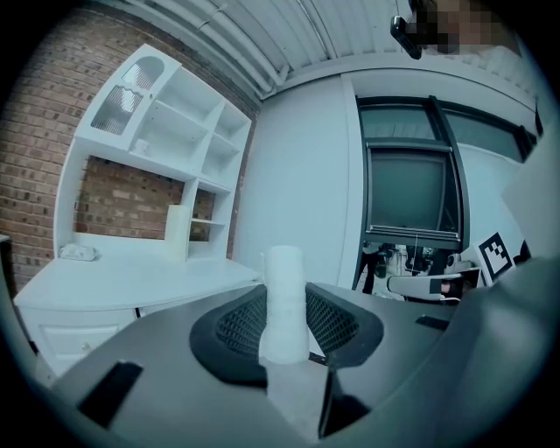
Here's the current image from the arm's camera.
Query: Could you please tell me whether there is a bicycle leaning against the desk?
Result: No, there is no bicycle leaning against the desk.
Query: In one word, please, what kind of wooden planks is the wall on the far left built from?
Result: Brick
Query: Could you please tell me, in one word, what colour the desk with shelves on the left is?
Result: White
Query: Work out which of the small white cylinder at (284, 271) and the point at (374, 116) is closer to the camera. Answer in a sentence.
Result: That's the small white cylinder at (284, 271).
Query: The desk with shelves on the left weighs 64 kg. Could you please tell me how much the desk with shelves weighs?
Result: The desk with shelves weighs 64 kg.
